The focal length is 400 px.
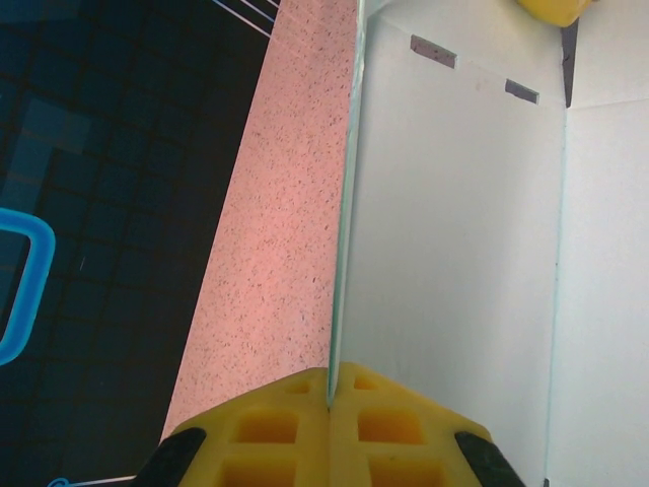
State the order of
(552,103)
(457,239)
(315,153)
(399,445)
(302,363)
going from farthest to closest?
(315,153), (302,363), (552,103), (457,239), (399,445)

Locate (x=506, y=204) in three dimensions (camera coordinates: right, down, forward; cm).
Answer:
(8.0, -1.7, 17.2)

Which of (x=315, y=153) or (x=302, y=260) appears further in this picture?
(x=315, y=153)

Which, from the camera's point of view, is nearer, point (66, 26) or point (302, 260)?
point (302, 260)

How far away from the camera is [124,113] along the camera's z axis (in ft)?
1.21

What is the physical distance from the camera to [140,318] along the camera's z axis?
396mm

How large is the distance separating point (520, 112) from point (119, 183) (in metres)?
0.34

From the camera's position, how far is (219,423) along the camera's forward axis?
6.5cm

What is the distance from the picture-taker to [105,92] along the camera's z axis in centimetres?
35.7

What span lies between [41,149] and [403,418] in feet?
1.25

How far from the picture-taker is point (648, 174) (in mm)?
159

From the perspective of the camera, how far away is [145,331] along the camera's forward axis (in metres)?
0.40

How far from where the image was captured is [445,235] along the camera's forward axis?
15.2cm

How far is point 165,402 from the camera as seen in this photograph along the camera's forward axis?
1.380 ft

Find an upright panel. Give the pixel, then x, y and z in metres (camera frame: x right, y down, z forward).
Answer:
[456, 254], at (0.052, 0.004, 0.156)

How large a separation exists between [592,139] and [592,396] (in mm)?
111

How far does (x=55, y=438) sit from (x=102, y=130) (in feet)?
0.94

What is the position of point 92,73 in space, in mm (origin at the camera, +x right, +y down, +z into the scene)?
(-207, -151, 349)
